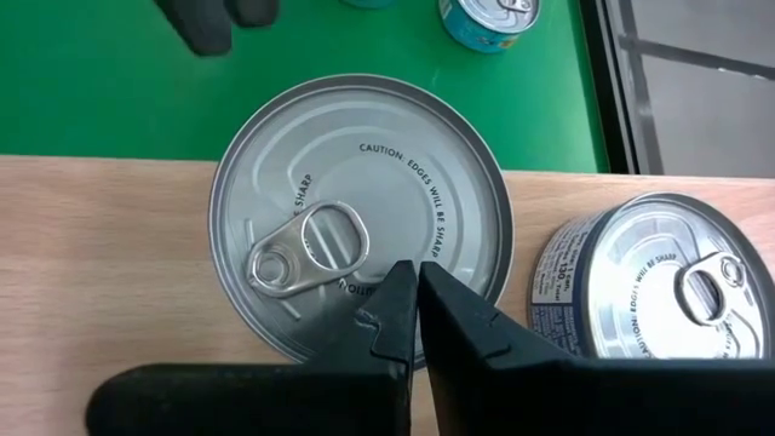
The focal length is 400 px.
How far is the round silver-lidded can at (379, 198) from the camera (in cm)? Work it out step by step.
Real size ≈ 8.8 cm
Edge pixels: (211, 249), (495, 164)
Size in the image = √((495 - 211)² + (249 - 164)²) = 296 px
Depth = focal length × real size / size in the image = 400 × 8.8 / 296 = 11.9 cm
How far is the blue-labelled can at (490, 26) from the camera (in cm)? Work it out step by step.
Real size ≈ 7.2 cm
Edge pixels: (446, 26), (529, 26)
Size in the image = 529 - 446 = 83 px
Depth = focal length × real size / size in the image = 400 × 7.2 / 83 = 34.7 cm
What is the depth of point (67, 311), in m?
0.112
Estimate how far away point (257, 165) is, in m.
0.110
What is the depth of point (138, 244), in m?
0.122
